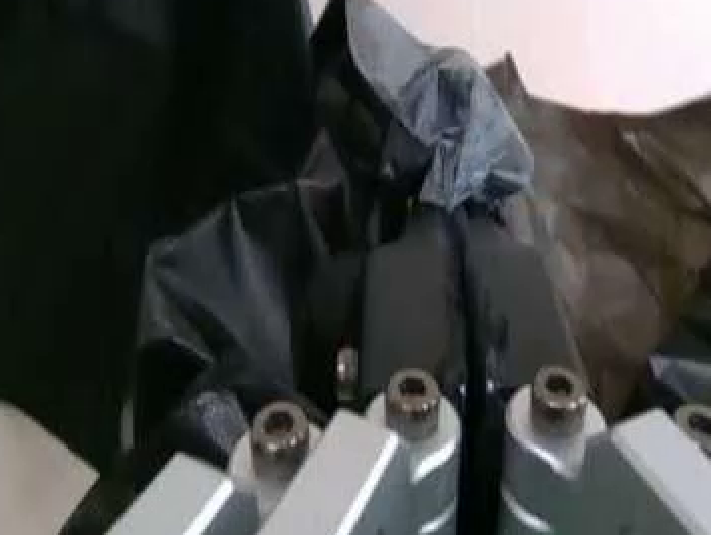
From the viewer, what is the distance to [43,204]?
39.0cm

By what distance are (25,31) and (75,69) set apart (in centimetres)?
3.2

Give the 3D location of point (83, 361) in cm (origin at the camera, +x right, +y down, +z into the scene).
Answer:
(-18.9, 4.8, 46.7)

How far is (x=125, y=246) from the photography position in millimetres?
430

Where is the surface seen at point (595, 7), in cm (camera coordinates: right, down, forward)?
(23.0, -18.6, 60.6)

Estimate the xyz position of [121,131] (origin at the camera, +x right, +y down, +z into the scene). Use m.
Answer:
(-0.137, -0.060, 0.389)

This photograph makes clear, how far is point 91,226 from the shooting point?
415 mm

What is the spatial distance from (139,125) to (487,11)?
0.30m

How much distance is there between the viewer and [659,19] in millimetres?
660

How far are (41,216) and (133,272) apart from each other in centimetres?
6.6

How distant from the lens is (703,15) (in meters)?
0.69

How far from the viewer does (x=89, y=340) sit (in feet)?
1.51

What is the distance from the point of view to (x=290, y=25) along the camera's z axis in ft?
1.32

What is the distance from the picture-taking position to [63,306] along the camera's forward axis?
444mm

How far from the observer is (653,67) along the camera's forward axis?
694 mm

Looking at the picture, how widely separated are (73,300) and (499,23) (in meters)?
0.38

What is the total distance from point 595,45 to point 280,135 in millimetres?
370
